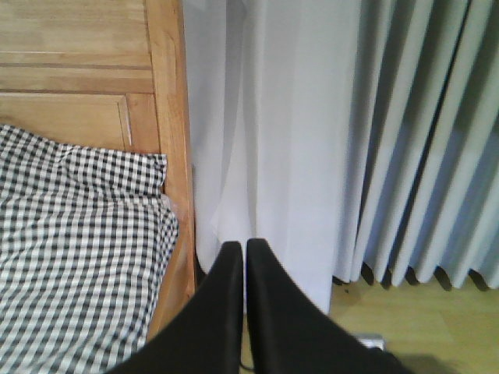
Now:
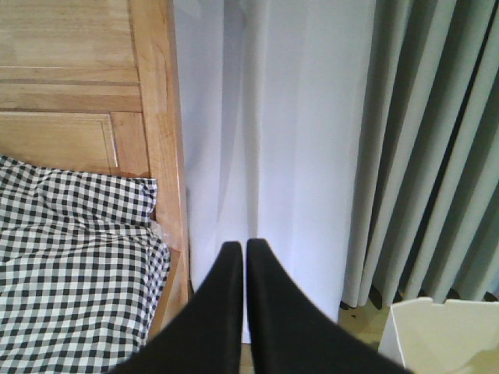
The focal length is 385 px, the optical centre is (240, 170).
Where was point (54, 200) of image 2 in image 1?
[76, 172]
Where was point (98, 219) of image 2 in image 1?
[115, 189]
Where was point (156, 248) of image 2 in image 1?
[166, 216]
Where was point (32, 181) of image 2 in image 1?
[56, 156]
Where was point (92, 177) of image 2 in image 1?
[109, 152]
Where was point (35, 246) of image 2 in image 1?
[61, 209]
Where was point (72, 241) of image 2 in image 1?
[93, 206]
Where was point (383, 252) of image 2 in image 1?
[373, 230]
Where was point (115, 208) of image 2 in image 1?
[130, 180]
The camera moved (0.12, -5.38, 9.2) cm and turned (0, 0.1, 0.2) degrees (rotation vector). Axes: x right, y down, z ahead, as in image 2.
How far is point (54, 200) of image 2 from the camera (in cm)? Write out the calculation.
Match in image 1: (76, 172)
Lens distortion: small
Corrected for the turn = (76, 172) rotated by (0, -0.1, -0.2) degrees = (75, 173)
Parallax in y = 173 − 200 = -27 px
Pixels from centre = 173 − 170 = 3 px
Depth = (focal length × move down − pixels from centre × move ahead) / parallax = (385 × (-5.38) − 3 × 9.2) / (-27) = (-2071.3 − 27.6) / (-27) = -2098.9 / (-27) = 77.7 cm
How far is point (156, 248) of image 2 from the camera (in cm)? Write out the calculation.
Match in image 1: (166, 216)
Lens distortion: small
Corrected for the turn = (166, 216) rotated by (0, -0.1, -0.2) degrees = (165, 216)
Parallax in y = 216 − 248 = -32 px
Pixels from centre = 216 − 170 = 46 px
Depth = (focal length × move down − pixels from centre × move ahead) / parallax = (385 × (-5.38) − 46 × 9.2) / (-32) = (-2071.3 − 423.2) / (-32) = -2494.5 / (-32) = 78.0 cm
